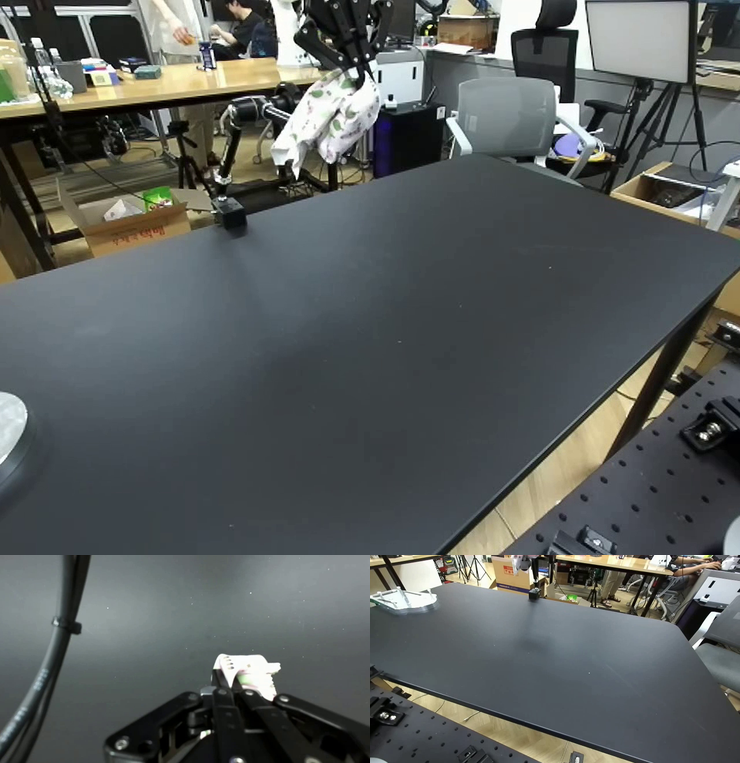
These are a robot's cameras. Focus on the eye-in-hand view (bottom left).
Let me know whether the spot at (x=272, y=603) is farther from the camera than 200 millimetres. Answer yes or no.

yes

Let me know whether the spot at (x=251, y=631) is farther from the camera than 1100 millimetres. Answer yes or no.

no

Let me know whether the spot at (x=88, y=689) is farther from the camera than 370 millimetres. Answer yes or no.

yes

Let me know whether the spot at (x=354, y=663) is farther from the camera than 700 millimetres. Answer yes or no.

no

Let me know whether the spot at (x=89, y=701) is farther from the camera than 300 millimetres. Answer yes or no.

yes

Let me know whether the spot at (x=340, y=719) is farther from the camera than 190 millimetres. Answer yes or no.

no

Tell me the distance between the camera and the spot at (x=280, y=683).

roughly 427 millimetres

